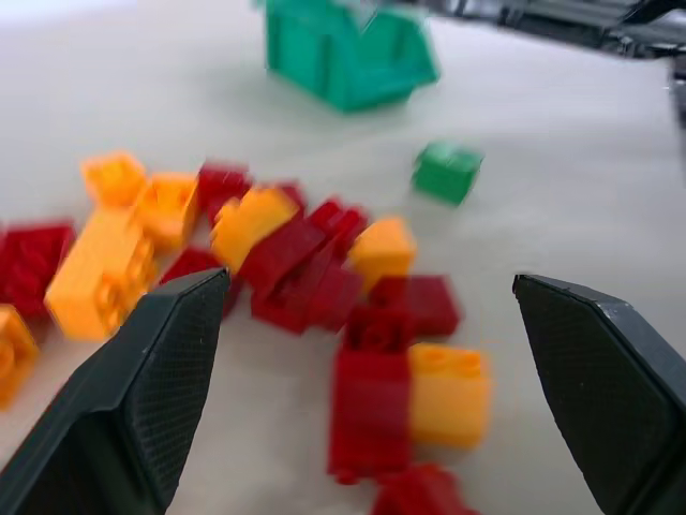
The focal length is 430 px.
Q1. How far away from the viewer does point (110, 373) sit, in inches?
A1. Approximately 2.4 inches.

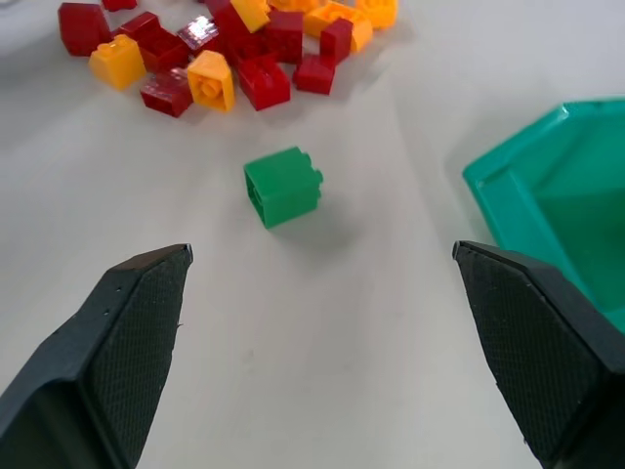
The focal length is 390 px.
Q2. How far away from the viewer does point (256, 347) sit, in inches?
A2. Approximately 7.9 inches.

